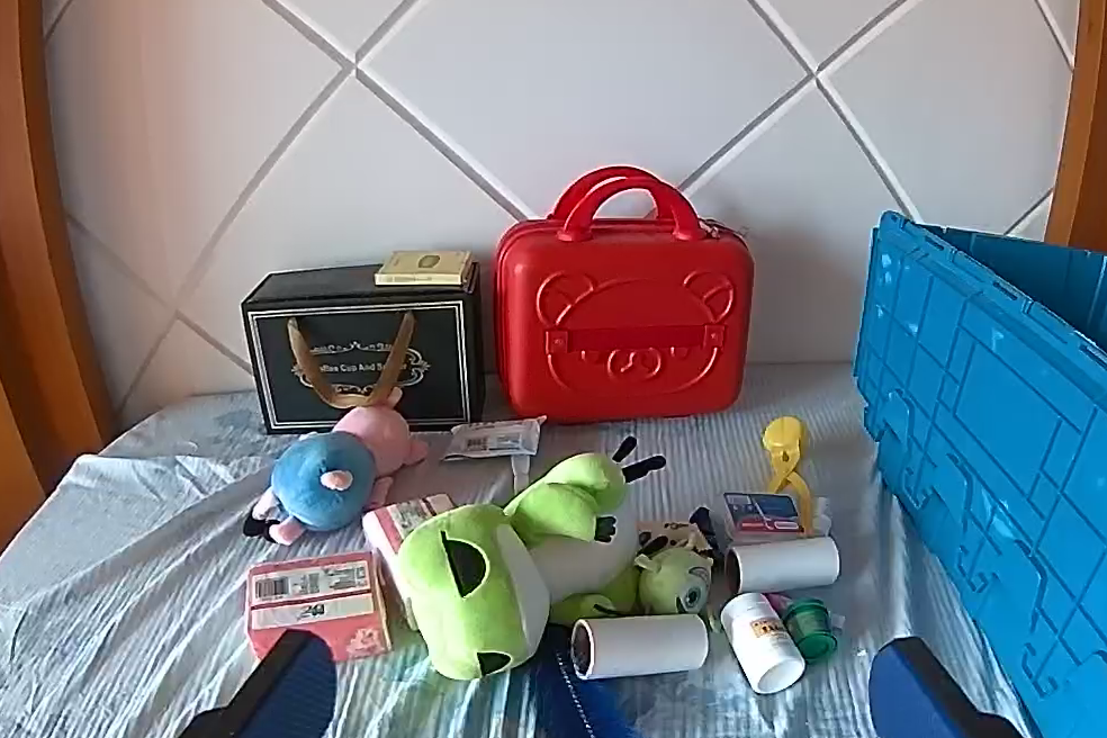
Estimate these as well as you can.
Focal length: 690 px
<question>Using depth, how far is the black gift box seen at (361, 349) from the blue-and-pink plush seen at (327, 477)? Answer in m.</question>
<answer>They're about 0.201 meters apart.</answer>
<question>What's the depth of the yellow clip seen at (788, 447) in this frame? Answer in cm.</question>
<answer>73.9 centimeters from the camera.</answer>
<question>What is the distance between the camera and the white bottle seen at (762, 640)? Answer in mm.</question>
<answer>That's 507 millimeters.</answer>
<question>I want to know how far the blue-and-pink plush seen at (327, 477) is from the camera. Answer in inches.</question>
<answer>Somewhere near 23.6 inches.</answer>
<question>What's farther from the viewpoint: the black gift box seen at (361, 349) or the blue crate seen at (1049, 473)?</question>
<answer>The black gift box is farther.</answer>
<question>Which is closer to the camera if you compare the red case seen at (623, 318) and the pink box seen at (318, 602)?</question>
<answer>Closer: the pink box</answer>
